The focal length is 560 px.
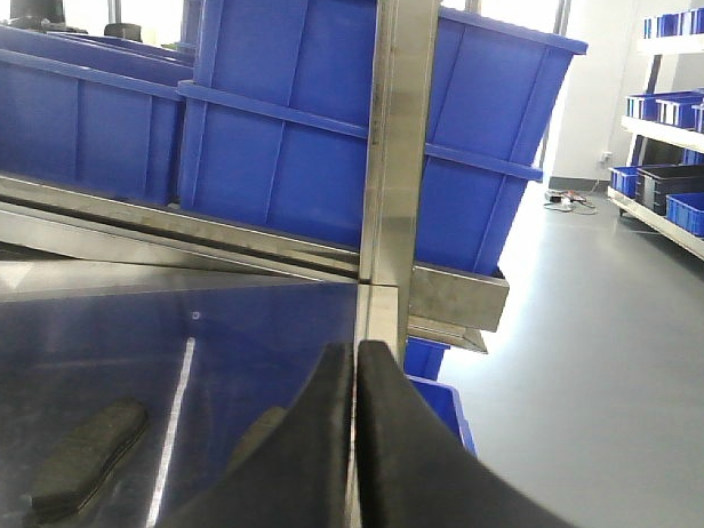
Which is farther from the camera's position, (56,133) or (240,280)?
(56,133)

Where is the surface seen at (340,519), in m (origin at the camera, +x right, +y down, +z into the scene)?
(-0.001, 0.028, 0.063)

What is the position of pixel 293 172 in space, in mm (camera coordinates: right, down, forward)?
(-77, -121, 743)

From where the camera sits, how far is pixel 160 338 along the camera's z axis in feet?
1.721

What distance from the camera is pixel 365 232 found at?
673 millimetres

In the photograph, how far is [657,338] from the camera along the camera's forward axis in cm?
243.8

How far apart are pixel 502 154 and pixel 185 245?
41.3 centimetres

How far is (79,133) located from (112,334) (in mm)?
385

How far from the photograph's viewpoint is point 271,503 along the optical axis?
6.6 cm

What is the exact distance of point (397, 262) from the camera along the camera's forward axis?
67.6 cm

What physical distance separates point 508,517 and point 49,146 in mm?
874

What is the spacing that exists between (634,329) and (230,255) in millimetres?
2297

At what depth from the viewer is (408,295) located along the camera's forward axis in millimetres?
685

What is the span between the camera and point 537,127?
702 millimetres

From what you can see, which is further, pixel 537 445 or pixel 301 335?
pixel 537 445

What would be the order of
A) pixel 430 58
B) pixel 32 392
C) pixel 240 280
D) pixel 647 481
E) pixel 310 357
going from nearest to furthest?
1. pixel 32 392
2. pixel 310 357
3. pixel 430 58
4. pixel 240 280
5. pixel 647 481

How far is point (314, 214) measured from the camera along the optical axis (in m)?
0.761

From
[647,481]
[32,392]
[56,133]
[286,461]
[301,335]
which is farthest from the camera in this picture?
[647,481]

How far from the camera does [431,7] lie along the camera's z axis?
58.2 cm

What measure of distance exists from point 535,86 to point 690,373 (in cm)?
192.4

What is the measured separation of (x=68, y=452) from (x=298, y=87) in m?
0.494

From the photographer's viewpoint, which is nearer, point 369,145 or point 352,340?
point 352,340

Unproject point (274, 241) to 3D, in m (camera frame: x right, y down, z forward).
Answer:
(-0.097, -0.028, 0.719)
